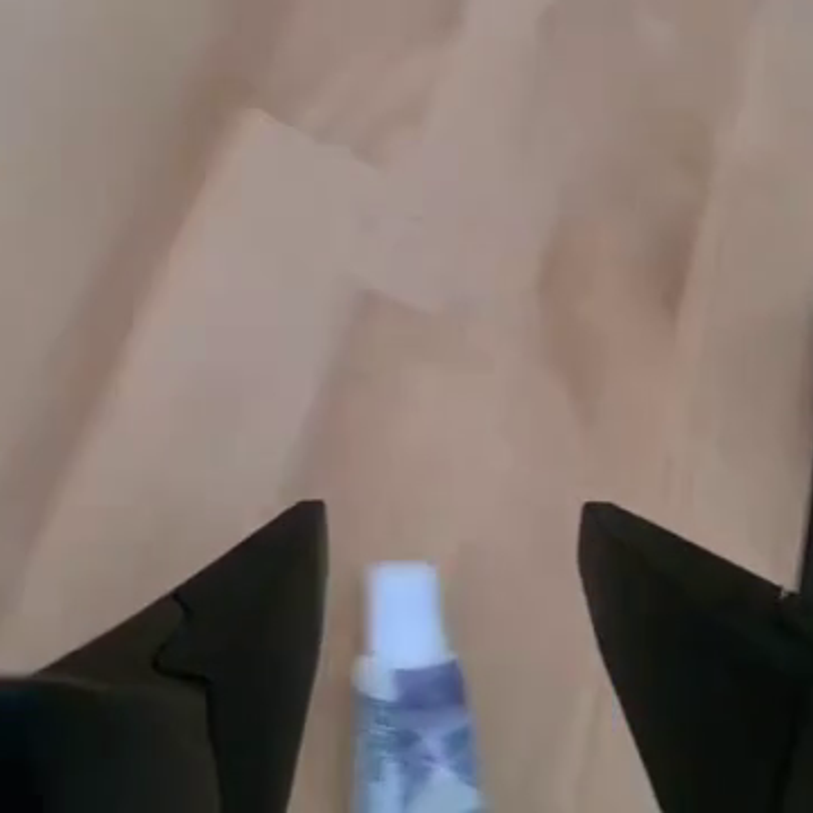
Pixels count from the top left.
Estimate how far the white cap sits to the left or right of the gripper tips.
0.8 cm to the left

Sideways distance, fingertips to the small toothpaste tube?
0.6 cm to the left

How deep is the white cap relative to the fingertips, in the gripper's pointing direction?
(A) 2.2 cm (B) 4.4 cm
B

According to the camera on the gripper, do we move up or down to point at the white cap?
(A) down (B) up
A

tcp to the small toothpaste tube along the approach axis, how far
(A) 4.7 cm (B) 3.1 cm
B

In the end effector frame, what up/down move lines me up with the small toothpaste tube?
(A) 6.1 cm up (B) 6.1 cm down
B

